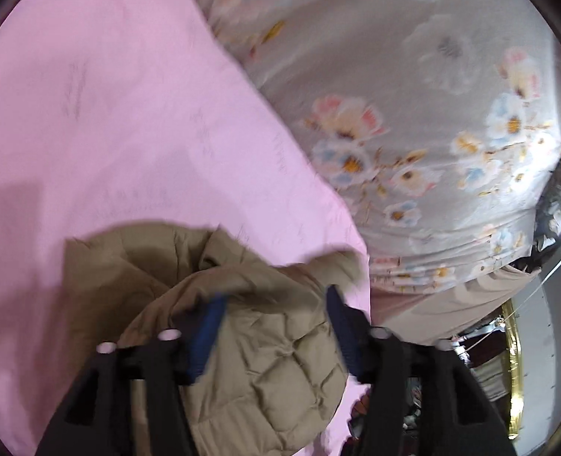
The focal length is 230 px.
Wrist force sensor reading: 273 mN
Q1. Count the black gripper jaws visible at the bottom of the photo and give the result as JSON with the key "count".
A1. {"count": 2}

Q2. What is the distance between the camera and the spot at (448, 319)?
A2. The spot at (448, 319) has a depth from the camera of 41.9 inches.

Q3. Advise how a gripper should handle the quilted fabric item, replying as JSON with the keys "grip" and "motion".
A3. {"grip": "pinch a fold of the fabric firmly but gently", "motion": "lift slowly so it does not snag or slip"}

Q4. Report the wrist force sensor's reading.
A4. 273 mN

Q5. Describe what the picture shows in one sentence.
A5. A wide-angle view from a black gripper shows a crumpled olive-brown quilted fabric item on a pink surface, with a grey floral cloth behind it.

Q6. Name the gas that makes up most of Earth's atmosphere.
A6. Nitrogen

